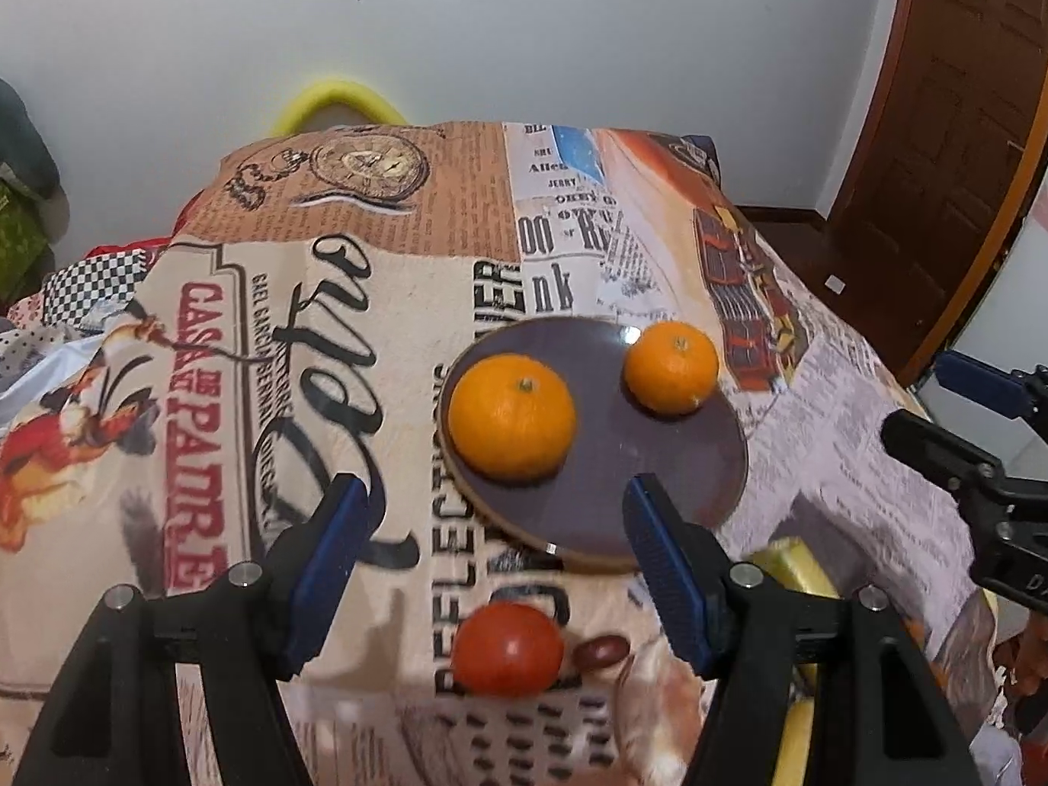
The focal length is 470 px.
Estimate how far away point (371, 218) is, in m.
0.406
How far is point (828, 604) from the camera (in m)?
0.062
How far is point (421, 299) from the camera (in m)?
0.361
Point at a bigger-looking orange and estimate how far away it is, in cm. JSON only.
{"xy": [511, 421], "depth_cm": 22.5}
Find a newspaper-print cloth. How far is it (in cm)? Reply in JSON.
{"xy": [287, 345], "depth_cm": 29.9}
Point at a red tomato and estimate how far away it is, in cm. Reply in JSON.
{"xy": [507, 651], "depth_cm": 16.2}
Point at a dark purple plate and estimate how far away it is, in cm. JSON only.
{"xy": [571, 517], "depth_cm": 23.7}
